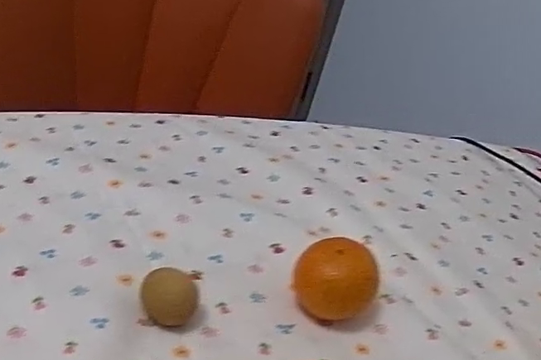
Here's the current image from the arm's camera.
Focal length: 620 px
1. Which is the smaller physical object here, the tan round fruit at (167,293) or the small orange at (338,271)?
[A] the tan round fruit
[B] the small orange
[A] the tan round fruit
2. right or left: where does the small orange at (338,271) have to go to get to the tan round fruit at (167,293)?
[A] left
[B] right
[A] left
